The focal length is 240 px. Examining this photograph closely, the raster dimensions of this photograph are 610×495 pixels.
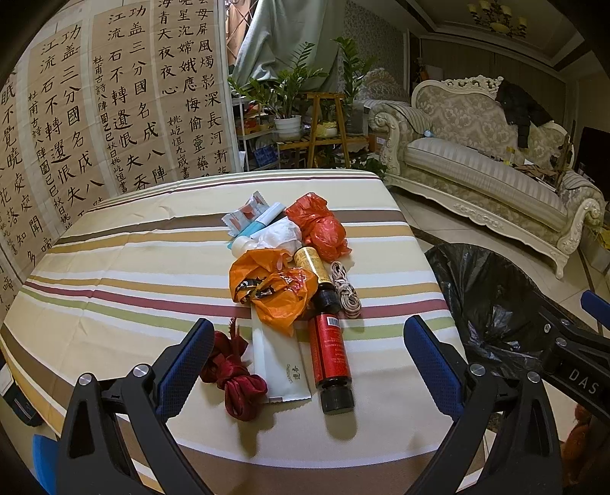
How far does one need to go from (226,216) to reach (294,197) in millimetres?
120

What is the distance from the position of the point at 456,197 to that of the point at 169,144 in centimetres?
167.6

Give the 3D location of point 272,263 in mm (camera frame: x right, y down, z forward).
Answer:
(-26, 5, 173)

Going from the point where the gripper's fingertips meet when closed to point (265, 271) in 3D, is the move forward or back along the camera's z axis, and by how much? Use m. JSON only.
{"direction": "forward", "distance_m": 0.048}

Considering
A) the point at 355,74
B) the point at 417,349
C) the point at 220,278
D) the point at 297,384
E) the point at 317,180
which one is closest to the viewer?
the point at 417,349

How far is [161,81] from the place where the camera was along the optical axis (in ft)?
2.002

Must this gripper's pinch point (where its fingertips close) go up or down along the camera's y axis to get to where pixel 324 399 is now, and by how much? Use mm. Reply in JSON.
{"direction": "down", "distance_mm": 53}

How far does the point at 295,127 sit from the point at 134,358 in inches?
50.42

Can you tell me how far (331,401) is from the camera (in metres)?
0.119

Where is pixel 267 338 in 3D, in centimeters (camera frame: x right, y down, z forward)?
(-2.9, 5.9, 16.0)

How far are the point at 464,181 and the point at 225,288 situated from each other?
5.034 ft

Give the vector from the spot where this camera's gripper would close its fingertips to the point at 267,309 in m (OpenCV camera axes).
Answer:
(-0.028, 0.002, 0.026)

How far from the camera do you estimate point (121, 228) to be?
32.1 cm

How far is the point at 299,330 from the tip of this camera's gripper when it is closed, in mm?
51

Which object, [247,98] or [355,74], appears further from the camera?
[355,74]

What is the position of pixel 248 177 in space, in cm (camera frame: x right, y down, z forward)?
(-11.6, -15.4, 43.2)

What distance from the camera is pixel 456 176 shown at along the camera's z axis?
3.976ft

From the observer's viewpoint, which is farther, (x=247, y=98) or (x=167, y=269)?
(x=247, y=98)

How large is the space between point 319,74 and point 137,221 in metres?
1.327

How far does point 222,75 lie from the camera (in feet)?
2.589

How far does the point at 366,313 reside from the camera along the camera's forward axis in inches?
7.34

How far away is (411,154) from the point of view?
137.0 centimetres

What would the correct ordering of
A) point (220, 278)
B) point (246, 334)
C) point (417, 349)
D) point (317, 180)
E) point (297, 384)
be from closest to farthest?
point (417, 349) → point (297, 384) → point (246, 334) → point (220, 278) → point (317, 180)

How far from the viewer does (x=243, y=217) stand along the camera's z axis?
28.4 cm

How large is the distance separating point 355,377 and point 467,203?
1.588 meters

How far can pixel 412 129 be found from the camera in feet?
4.522

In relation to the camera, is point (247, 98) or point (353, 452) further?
point (247, 98)
